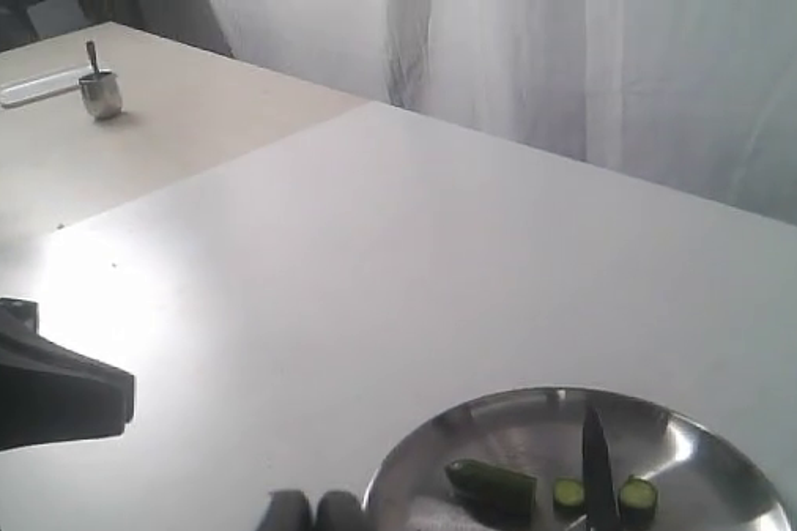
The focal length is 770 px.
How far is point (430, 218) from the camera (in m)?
0.943
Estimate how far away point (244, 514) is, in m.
0.577
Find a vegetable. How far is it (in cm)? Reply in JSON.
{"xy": [638, 495], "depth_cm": 49.9}
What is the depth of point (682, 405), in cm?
60.3
